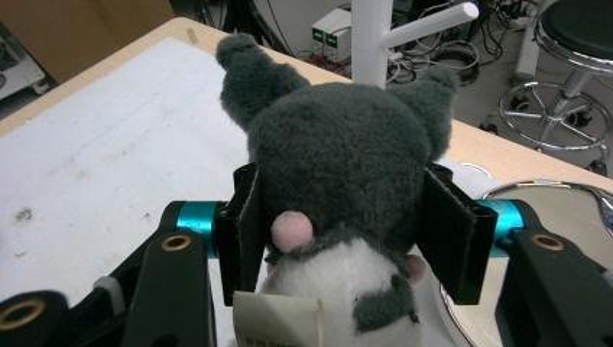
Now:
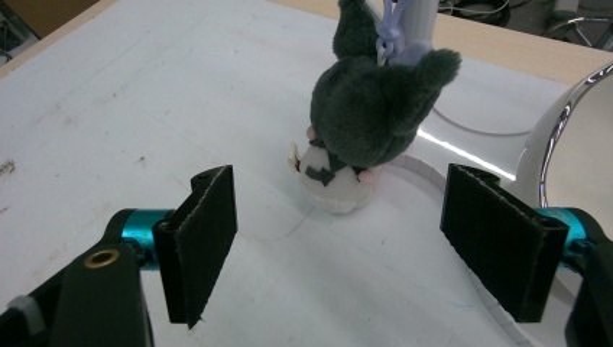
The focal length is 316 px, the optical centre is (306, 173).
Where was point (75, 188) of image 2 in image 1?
[87, 238]
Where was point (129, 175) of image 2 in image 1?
[135, 229]
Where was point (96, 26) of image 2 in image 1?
[108, 84]
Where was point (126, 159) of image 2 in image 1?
[133, 214]
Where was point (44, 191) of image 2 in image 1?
[58, 239]
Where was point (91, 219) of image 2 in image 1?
[101, 267]
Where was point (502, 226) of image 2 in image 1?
on the gripper
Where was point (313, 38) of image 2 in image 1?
hidden
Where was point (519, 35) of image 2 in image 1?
[461, 125]
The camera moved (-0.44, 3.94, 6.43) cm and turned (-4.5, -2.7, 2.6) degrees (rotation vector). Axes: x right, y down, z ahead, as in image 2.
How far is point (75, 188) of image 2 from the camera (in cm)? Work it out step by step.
In image 1: (87, 238)
Lens distortion: small
Without the rotation = (87, 238) rotated by (4.5, 2.7, -2.6) degrees = (114, 220)
Disparity in x = 114 - 75 = 39 px
Pixels from centre = 114 - 306 = -192 px
Depth = (focal length * move right - pixels from centre * move ahead) / disparity = (316 * (-0.44) - (-192) * 6.43) / 39 = (-139.04 - (-1234.56)) / 39 = 1095.52 / 39 = 28.1 cm
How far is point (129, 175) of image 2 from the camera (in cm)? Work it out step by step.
In image 1: (135, 229)
Lens distortion: small
Without the rotation = (135, 229) rotated by (4.5, 2.7, -2.6) degrees = (158, 210)
Disparity in y = 210 - 175 = 35 px
Pixels from centre = 210 - 173 = 37 px
Depth = (focal length * move down - pixels from centre * move ahead) / disparity = (316 * 3.94 - 37 * 6.43) / 35 = (1245.04 - 237.91) / 35 = 1007.13 / 35 = 28.8 cm
